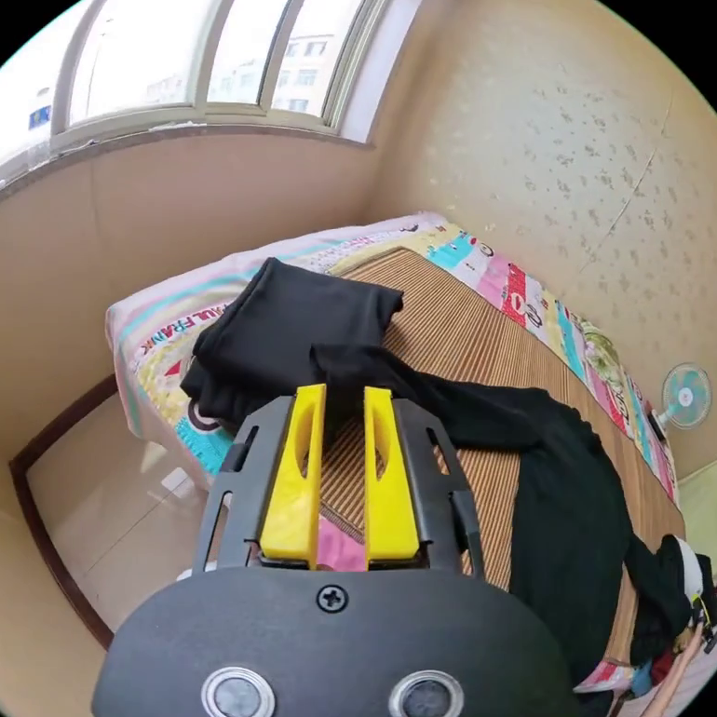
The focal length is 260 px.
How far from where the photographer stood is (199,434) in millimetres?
299

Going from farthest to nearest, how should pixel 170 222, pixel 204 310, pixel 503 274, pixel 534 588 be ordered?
1. pixel 503 274
2. pixel 170 222
3. pixel 204 310
4. pixel 534 588

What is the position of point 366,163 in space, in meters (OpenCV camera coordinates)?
(0.061, -1.165, 1.351)

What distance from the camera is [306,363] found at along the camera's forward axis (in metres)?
0.350

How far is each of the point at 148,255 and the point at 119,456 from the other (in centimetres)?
77.9

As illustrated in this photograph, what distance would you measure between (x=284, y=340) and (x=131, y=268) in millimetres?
772

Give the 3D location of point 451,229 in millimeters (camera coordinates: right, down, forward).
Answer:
(521, -733, 1360)

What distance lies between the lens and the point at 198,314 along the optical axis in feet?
1.377

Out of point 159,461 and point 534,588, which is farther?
point 159,461

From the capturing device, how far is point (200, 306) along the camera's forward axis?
432mm

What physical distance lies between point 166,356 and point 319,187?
4.018 feet

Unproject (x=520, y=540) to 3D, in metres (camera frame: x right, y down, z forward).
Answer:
(0.268, 0.278, 0.310)

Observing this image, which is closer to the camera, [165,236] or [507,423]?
[507,423]

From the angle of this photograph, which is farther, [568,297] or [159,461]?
[568,297]

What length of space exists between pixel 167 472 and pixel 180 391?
0.750 m

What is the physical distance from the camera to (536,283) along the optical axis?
1.321m

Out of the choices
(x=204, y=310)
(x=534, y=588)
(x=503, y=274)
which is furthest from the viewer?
(x=503, y=274)

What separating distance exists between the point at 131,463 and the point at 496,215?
2168mm

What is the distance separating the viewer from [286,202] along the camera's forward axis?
3.591 feet

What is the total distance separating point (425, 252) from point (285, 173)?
0.691 meters

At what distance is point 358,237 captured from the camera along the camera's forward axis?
32.44 inches

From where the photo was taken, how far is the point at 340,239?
77.1cm

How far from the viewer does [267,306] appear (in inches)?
16.13
